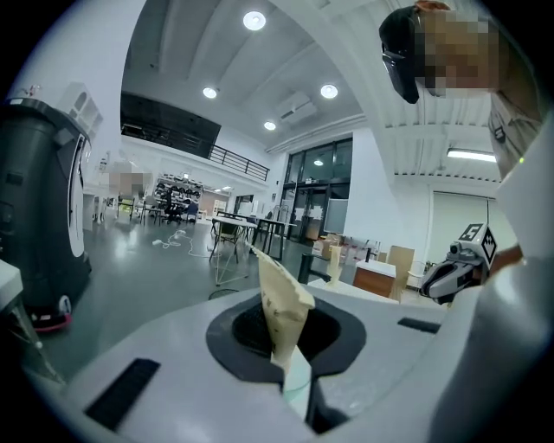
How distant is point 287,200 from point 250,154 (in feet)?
10.840

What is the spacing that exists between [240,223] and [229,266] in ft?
2.672

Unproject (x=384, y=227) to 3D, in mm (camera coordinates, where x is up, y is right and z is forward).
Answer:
(-246, 3027, 3067)

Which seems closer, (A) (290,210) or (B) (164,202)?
(B) (164,202)

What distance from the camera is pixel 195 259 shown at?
1.656 meters

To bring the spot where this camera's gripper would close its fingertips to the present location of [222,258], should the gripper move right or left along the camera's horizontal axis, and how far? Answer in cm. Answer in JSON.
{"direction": "left", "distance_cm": 87.9}

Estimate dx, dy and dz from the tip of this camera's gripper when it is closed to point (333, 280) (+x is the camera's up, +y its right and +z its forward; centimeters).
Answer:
(-27.3, 29.2, 51.3)

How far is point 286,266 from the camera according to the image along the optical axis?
86.74 inches

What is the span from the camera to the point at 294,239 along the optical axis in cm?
580.9

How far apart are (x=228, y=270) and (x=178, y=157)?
5378mm

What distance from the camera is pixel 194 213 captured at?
16.368 feet

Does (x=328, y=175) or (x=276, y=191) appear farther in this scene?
(x=276, y=191)

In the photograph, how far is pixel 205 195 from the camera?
8182mm

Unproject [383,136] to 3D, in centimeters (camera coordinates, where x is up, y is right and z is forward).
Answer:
(135.6, 174.0, 155.9)

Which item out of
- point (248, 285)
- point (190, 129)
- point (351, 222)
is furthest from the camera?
point (190, 129)

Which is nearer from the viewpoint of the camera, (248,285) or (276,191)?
(248,285)

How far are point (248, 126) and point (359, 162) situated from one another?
5843 mm

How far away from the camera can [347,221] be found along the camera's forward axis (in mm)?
3864

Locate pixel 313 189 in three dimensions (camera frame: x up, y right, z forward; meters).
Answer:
(1.276, 1.590, 5.473)

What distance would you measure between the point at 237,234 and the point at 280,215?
15.457ft

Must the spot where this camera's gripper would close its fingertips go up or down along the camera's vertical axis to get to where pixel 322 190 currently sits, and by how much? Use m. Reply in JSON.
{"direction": "up", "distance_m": 1.232}

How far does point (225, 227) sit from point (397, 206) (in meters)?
4.254

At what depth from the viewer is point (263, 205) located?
734.9 cm

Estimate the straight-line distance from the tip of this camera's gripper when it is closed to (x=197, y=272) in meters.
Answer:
1.615

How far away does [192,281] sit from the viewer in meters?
1.112

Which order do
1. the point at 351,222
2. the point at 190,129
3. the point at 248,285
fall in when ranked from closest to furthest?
the point at 248,285
the point at 351,222
the point at 190,129

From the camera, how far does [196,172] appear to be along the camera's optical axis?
18.231ft
